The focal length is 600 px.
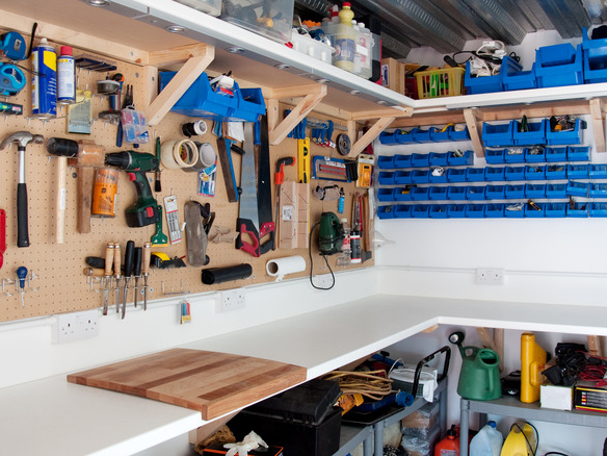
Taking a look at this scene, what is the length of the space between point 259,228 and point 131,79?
876mm

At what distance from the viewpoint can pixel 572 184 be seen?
309 cm

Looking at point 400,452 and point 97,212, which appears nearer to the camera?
point 97,212

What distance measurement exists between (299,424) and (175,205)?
0.90 m

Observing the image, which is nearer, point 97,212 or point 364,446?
point 97,212

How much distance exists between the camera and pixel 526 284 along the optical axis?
3365 mm

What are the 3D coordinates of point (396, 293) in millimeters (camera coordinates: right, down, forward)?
(580, 404, 3742)

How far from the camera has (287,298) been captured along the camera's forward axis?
2851 mm

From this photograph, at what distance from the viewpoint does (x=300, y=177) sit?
2.93 meters

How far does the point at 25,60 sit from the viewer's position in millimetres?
1736

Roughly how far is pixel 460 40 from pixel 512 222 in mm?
1087

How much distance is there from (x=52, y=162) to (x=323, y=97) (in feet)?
4.12

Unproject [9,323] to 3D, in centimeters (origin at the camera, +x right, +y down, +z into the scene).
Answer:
(-81, 26, 169)

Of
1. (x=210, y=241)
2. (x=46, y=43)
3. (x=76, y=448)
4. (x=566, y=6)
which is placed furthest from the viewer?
(x=566, y=6)

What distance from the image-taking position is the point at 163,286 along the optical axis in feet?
7.13

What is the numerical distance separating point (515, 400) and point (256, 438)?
5.03 feet

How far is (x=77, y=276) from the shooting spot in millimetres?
1879

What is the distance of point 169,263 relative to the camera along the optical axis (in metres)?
2.15

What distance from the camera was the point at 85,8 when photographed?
5.38 feet

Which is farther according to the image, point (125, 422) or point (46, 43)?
point (46, 43)

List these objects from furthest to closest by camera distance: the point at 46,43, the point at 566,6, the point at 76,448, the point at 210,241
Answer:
the point at 566,6 > the point at 210,241 > the point at 46,43 > the point at 76,448

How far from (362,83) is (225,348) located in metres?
1.25

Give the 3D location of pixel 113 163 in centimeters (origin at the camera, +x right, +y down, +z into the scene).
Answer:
(-61, -20, 195)
